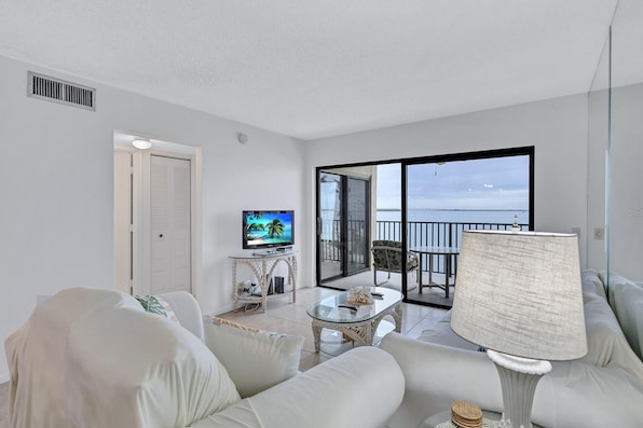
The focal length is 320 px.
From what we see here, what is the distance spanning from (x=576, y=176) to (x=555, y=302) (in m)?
3.24

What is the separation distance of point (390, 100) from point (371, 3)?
1.65m

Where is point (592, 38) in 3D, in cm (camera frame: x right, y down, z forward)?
(183, -118, 214)

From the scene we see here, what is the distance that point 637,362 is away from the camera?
113 centimetres

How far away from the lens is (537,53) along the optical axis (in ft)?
7.79

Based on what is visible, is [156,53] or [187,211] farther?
[187,211]

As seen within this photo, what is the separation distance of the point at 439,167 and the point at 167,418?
13.4ft

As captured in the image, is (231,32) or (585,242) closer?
(231,32)

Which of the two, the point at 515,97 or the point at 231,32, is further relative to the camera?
the point at 515,97

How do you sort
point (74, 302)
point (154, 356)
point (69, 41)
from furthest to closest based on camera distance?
1. point (69, 41)
2. point (74, 302)
3. point (154, 356)

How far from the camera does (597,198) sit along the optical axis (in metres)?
2.68

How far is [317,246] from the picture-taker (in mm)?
5308

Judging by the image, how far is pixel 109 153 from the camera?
299 cm

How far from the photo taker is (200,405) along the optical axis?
33.8 inches

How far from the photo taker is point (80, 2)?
179cm

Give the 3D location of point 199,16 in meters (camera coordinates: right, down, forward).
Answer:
(-0.74, -1.19, 1.92)

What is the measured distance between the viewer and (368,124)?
4326mm

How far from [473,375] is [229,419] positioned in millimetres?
913

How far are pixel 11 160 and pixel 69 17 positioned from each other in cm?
125

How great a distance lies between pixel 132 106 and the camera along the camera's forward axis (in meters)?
3.12

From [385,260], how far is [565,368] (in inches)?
146

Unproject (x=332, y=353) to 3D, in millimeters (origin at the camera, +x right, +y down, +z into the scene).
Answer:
(101, 1243, 2852)

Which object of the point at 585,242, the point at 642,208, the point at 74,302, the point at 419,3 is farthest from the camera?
the point at 585,242
